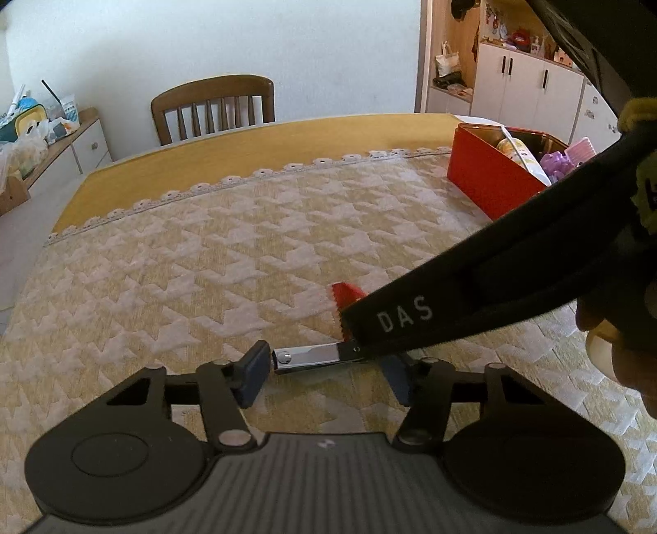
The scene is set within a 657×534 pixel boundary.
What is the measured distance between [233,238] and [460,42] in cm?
322.8

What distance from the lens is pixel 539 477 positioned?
0.038 metres

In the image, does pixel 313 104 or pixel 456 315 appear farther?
pixel 313 104

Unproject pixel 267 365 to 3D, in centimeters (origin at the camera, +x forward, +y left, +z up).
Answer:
(13.5, 2.7, -4.2)

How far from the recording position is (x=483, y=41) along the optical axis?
169.7cm

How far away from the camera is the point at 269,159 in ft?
1.148

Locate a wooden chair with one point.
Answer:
(214, 107)

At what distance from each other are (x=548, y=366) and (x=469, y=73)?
10.261 feet

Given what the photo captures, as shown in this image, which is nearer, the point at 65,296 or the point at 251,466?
the point at 251,466

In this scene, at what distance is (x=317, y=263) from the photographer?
0.220 meters

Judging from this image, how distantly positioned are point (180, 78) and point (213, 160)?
797 millimetres

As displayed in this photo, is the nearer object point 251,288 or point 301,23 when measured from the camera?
point 251,288

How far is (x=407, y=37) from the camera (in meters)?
0.968

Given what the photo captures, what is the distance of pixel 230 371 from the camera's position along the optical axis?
0.346 ft

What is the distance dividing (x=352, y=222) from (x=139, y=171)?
0.318 metres

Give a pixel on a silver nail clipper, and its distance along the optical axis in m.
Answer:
[306,358], 0.154 m

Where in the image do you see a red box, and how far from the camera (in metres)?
(489,177), 0.251 metres

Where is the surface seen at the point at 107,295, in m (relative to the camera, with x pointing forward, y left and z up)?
(0.198, 0.172, -0.017)

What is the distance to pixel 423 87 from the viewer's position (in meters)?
2.547

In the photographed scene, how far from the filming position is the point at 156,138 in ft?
3.063
